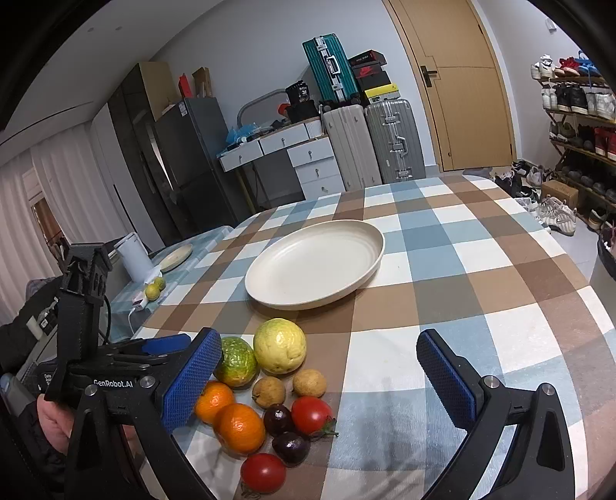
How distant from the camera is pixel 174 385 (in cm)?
6.6

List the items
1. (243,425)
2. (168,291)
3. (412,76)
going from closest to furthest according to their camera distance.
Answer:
(243,425) < (168,291) < (412,76)

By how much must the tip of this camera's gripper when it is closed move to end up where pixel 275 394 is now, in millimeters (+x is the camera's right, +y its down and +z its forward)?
(-37, 70, 43)

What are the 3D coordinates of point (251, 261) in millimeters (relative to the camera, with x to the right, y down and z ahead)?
(-131, -8, 451)

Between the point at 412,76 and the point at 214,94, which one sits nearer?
the point at 412,76

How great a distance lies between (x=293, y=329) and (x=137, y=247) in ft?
3.961

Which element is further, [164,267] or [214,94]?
[214,94]

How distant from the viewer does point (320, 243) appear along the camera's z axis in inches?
15.87

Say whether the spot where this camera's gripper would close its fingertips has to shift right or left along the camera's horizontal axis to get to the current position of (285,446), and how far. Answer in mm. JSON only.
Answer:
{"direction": "left", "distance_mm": 24}

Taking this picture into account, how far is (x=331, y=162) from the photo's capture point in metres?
2.026

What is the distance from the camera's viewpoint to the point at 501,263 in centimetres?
22.9

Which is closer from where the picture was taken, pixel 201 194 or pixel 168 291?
pixel 168 291

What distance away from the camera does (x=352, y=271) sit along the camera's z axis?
314 millimetres

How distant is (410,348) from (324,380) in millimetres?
81

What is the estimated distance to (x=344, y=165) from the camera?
6.619ft

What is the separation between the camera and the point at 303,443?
132 millimetres

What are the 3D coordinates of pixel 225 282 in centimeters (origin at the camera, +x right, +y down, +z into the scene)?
(-17.3, 3.0, 41.2)

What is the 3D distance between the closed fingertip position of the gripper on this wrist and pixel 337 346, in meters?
0.104

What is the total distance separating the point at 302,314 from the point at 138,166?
10.710ft

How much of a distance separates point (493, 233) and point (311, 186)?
6.850ft

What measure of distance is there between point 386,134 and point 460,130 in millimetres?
1085

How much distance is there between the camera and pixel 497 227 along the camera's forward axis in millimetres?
287

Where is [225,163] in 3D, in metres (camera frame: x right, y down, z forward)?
(-0.943, -1.038, 2.102)

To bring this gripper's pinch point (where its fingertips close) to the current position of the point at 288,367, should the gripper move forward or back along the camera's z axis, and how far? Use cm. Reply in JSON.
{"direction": "forward", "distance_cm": 6.4}

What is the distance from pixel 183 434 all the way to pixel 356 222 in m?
0.380

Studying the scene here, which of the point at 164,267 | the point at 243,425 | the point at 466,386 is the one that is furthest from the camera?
the point at 164,267

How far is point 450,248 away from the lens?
0.289 metres
